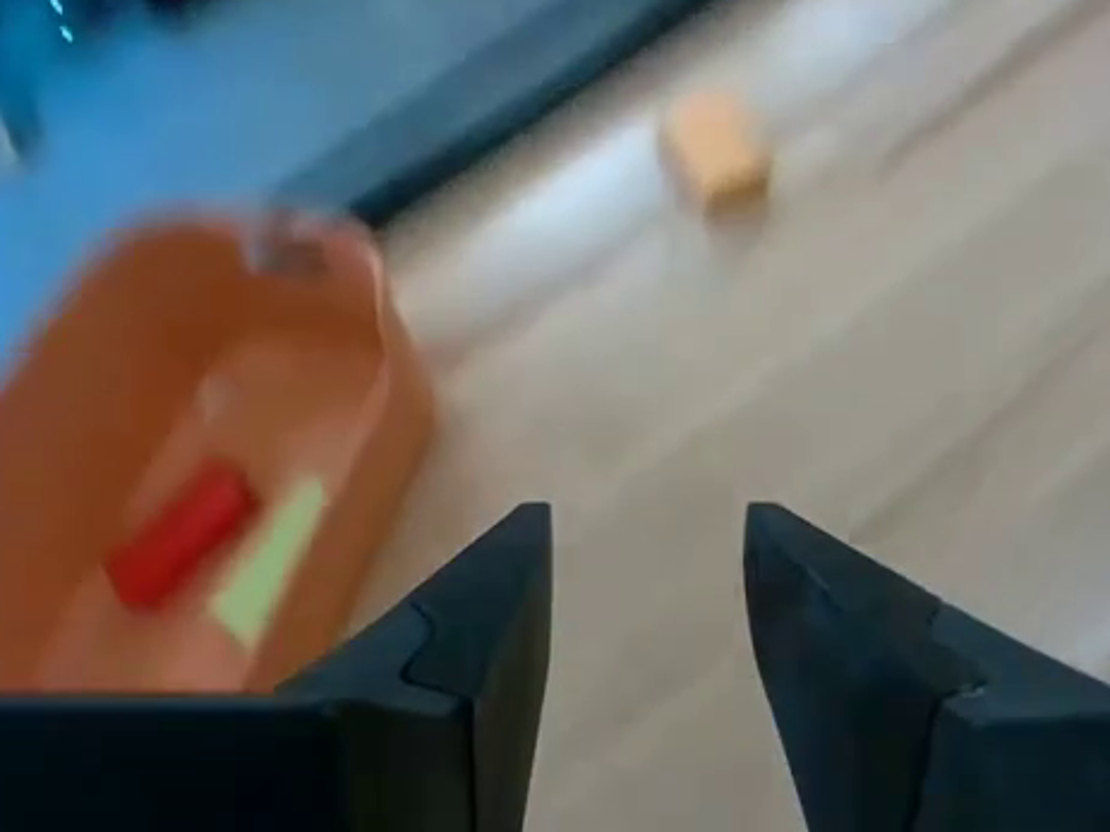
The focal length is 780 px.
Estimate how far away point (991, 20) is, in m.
0.352
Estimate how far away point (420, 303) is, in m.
0.361
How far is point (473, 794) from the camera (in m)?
0.060
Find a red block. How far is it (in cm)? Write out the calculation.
Pixel: (200, 521)
Edge pixels: (122, 598), (244, 476)
Span in the image = sqrt((244 - 122)^2 + (598 - 476)^2) = 173 px
Actual span: about 6.6 cm
Distance from the camera = focal length * actual span / span in the image = 780 * 6.6 / 173 = 29.8 cm
